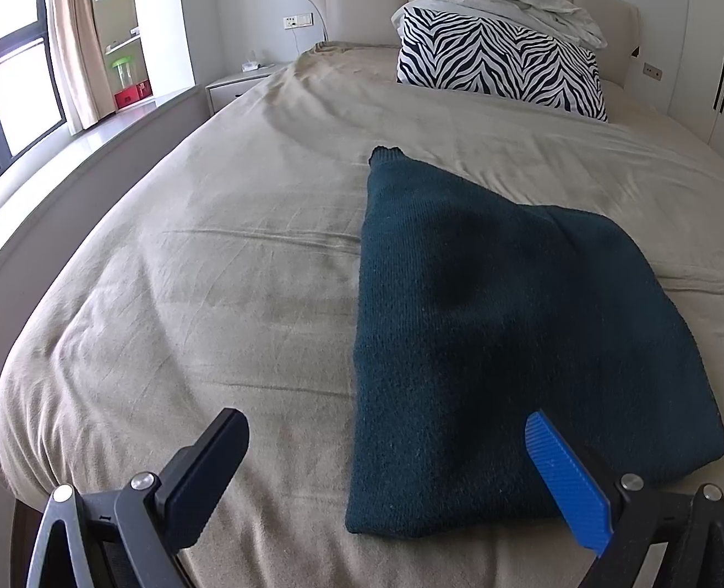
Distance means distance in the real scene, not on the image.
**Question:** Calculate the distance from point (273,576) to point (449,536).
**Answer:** 90 mm

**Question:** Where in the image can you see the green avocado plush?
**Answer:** I'd need a view that shows the green avocado plush, and this one doesn't.

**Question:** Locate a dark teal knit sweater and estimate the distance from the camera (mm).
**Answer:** (495,343), 180 mm

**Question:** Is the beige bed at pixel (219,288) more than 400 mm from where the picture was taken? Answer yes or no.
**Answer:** no

